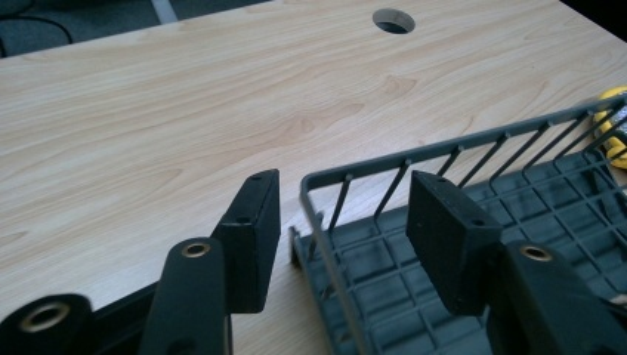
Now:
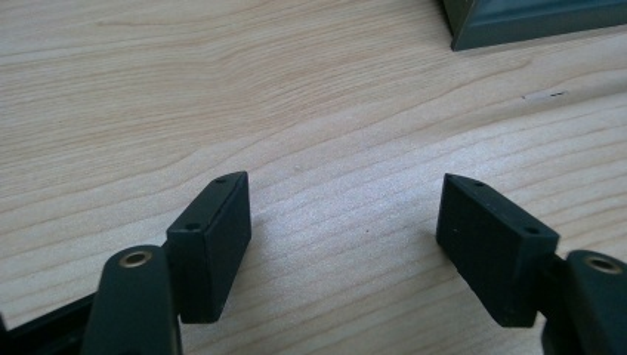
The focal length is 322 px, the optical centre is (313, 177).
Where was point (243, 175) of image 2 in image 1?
on the gripper
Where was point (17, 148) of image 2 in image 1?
out of view
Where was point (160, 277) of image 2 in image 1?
on the gripper
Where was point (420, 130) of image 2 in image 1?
out of view
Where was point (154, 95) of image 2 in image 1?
out of view
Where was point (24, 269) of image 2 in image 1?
out of view
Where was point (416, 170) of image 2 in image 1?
out of view
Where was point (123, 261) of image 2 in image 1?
on the gripper
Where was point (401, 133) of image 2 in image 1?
out of view
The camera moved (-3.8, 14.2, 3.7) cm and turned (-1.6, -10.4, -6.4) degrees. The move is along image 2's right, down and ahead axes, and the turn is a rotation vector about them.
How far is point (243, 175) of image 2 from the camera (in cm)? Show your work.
Same point in image 1: it moves with the camera, so can't triangulate
Estimated depth ~ 9.0 cm
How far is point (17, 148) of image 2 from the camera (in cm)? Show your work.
Same point in image 1: out of view, so can't triangulate
Estimated depth ~ 12.6 cm
